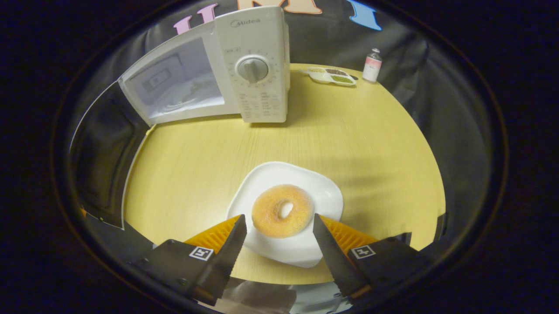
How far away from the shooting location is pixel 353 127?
239 mm

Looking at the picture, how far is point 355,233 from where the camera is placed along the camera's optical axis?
9.4cm

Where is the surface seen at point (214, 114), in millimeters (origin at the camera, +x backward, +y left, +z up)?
(-260, 139, 113)

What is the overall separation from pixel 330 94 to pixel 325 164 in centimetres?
23.4

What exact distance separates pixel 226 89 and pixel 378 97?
16.53 inches

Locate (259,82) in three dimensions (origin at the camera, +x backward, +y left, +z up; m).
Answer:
(-0.161, 0.028, 0.122)

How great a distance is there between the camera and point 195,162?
218 millimetres

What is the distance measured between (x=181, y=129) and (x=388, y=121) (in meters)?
0.501

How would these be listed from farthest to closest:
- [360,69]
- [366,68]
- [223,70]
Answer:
[360,69], [366,68], [223,70]

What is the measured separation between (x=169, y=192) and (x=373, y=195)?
1.114 feet

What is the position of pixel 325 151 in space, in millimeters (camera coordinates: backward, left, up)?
(-213, -73, 15)

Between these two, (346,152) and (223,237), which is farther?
(346,152)

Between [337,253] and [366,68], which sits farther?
[366,68]

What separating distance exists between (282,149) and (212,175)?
122 mm

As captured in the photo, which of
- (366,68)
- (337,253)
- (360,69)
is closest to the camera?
(337,253)

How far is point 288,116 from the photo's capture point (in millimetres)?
264

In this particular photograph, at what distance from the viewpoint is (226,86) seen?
0.199 meters

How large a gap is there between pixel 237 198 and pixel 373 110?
365 mm

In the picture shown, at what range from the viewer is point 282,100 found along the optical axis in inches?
7.81

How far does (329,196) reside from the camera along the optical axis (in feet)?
0.565

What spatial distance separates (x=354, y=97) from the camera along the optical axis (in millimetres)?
298

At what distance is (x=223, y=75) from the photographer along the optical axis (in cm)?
17.5

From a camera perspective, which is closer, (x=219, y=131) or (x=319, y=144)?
(x=319, y=144)
